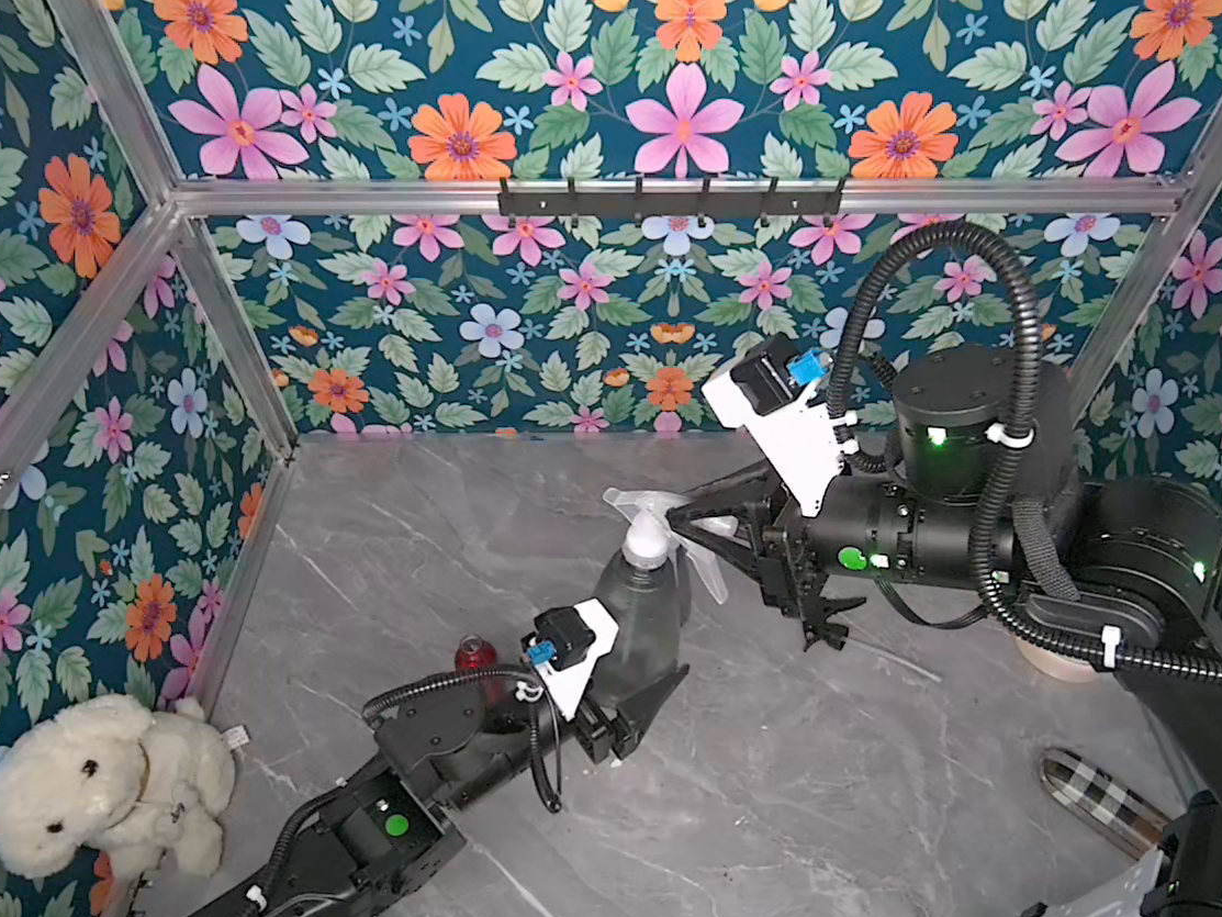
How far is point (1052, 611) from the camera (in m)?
0.361
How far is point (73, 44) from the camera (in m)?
0.804
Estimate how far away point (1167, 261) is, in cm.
100.0
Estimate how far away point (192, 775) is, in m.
0.848
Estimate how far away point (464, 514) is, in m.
1.144
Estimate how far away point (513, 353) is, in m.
1.151
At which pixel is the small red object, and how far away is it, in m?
(473, 656), 0.871 m
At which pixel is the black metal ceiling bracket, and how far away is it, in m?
(571, 202), 0.936 m
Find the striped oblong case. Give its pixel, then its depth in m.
(1090, 795), 0.850 m
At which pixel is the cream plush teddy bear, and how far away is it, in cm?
(116, 783), 73.5 cm
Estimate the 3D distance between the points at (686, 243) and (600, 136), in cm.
17.5
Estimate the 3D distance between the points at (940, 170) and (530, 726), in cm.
79.4
